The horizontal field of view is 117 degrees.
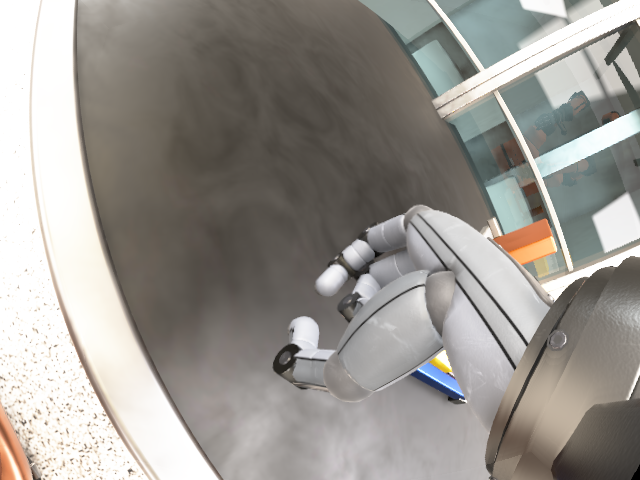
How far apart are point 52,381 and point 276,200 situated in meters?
0.856

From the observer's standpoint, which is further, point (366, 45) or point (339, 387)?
point (366, 45)

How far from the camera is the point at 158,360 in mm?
119

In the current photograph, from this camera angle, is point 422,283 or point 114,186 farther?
point 114,186

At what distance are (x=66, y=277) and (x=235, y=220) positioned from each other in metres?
0.101

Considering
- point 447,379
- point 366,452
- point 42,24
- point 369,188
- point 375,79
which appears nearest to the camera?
point 42,24

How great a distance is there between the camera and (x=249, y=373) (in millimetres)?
149

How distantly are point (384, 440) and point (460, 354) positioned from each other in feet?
0.609

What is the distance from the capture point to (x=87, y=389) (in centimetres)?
61.4

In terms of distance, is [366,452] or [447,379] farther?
[447,379]

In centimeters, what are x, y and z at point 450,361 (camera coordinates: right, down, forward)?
(3.2, 2.9, 6.7)

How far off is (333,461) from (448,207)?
1.396 feet

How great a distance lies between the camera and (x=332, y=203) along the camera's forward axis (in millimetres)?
253

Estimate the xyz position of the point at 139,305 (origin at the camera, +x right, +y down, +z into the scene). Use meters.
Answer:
(-0.081, 0.029, 0.122)

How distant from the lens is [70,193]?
10.4 centimetres

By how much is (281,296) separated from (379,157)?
23.2 cm

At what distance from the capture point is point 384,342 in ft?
0.257

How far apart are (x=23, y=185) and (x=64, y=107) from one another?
0.933 metres

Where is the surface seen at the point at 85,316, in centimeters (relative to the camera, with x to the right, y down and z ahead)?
(-9.1, 3.0, 9.5)

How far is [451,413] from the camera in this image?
28.0 cm

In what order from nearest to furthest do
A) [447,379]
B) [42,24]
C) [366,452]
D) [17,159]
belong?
[42,24], [366,452], [447,379], [17,159]

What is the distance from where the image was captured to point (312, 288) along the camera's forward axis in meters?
0.204

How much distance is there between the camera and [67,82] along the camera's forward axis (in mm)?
111
